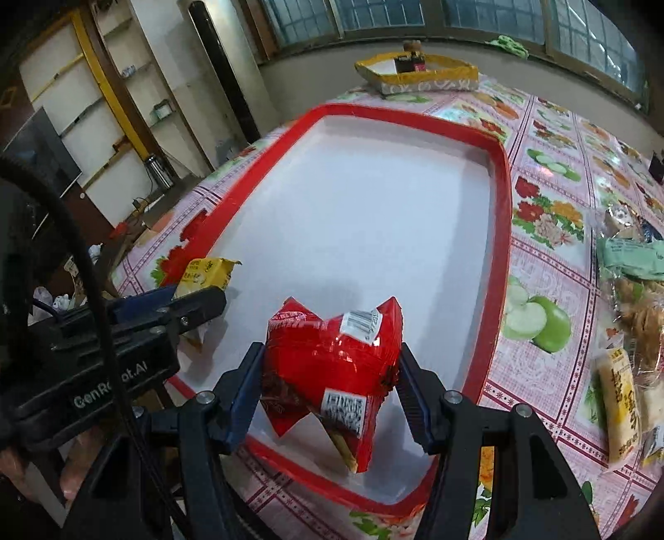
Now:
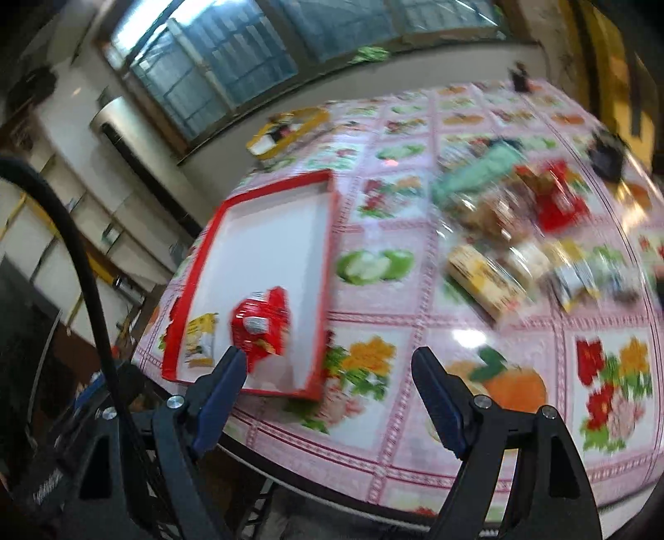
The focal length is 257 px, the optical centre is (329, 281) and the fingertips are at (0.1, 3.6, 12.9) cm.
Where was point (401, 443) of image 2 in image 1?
out of view
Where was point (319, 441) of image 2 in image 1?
out of view
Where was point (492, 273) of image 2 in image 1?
[632, 404]
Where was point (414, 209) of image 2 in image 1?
[574, 252]
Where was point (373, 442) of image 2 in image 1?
out of view
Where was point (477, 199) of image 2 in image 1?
[642, 296]
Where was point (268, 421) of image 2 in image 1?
[296, 494]
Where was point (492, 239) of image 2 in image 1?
[643, 358]
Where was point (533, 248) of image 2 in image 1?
out of view
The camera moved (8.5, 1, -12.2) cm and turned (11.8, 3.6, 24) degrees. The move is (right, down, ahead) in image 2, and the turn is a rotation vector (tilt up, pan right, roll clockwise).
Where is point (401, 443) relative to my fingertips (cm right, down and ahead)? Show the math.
Same point in image 1: out of view, so can't triangulate
Estimated depth ≈ 15.1 cm
Right of the camera ≈ 5.1 cm
Down from the camera ≈ 11.4 cm
From the fingertips = (right, down, depth) − fingertips = (5.1, 11.4, 15.1) − (0.1, 3.6, 12.9) = (5.0, 7.8, 2.2) cm
Between the fingers? no
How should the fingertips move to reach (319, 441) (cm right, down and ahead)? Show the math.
Same point in image 1: out of view, so can't triangulate
Estimated depth ≈ 17.6 cm
Right of the camera ≈ -0.8 cm
Down from the camera ≈ 12.7 cm
From the fingertips = (right, down, depth) − fingertips = (-0.8, 12.7, 17.6) − (0.1, 3.6, 12.9) = (-0.9, 9.1, 4.7) cm
Between the fingers? no
